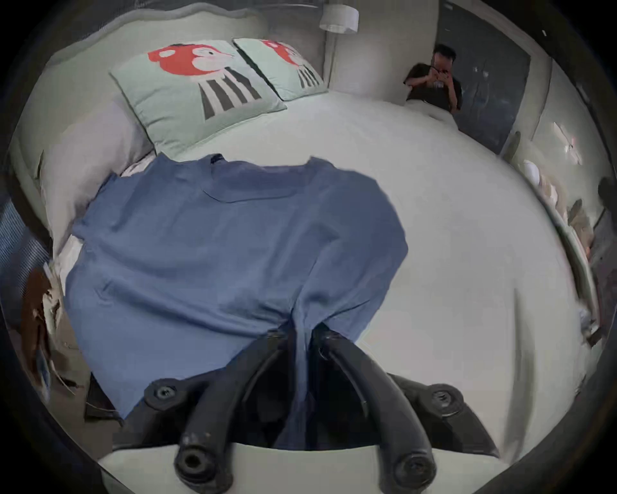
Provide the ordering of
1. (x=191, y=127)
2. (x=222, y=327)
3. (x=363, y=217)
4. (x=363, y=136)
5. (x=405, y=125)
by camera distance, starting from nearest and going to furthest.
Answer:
(x=222, y=327)
(x=363, y=217)
(x=191, y=127)
(x=363, y=136)
(x=405, y=125)

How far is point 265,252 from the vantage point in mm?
153

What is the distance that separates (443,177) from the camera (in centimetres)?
28.2

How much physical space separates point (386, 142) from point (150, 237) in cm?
45.5

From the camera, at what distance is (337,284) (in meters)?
0.144

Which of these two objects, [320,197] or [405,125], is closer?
[320,197]

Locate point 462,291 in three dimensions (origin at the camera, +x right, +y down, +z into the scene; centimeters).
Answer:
(17.3, 5.0, 15.5)

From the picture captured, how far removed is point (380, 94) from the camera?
1696 mm

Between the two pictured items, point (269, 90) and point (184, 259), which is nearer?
point (184, 259)

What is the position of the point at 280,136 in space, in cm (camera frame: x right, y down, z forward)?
(-5.9, -22.5, 32.8)

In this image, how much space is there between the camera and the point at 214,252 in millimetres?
149

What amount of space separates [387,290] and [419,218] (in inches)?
4.70

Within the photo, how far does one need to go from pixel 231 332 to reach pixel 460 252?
264mm

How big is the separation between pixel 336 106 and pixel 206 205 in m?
0.629

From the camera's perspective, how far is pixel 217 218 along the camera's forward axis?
0.566ft

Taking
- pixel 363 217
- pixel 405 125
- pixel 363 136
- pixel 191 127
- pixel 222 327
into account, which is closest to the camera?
pixel 222 327

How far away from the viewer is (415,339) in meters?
0.128

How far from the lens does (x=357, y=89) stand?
1765 mm

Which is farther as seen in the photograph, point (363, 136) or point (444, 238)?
point (363, 136)

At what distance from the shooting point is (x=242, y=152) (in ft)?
0.930

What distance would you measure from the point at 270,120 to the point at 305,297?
0.465 meters

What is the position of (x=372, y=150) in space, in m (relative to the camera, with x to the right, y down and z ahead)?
(0.122, -0.184, 0.307)

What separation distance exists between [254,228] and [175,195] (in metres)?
0.127
